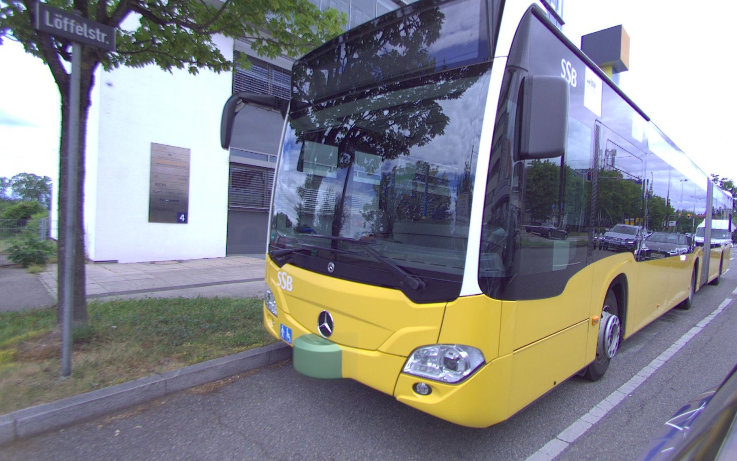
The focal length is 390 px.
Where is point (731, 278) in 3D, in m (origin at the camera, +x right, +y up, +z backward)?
(12.42, -1.59, -13.68)

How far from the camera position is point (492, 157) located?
7.00 ft

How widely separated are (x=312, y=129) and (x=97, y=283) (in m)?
5.54

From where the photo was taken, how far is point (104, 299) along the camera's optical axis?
536 cm

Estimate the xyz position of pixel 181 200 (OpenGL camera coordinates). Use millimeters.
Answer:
(-5122, 796, -10682)

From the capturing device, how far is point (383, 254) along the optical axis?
2.70m

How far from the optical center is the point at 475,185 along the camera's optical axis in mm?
2269

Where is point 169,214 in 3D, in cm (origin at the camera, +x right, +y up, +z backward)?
(-533, 40, -1047)

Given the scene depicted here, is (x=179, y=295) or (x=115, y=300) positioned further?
(x=179, y=295)

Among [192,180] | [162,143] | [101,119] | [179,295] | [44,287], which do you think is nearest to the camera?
[179,295]

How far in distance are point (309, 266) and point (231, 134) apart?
143 centimetres

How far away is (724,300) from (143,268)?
13.1 metres

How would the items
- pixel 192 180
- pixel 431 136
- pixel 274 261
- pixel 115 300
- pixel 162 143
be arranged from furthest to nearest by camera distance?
pixel 192 180, pixel 162 143, pixel 115 300, pixel 431 136, pixel 274 261

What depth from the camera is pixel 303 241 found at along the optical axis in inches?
134

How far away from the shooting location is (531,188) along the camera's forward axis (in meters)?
2.26

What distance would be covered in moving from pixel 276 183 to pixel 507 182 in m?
2.38

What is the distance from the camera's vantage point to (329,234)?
3064 millimetres

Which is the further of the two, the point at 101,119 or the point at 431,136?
the point at 101,119

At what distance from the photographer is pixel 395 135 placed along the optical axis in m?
4.76

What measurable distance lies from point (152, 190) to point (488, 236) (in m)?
10.1

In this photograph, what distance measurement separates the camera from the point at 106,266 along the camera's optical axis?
8.92 metres

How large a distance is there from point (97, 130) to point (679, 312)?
13.1 metres
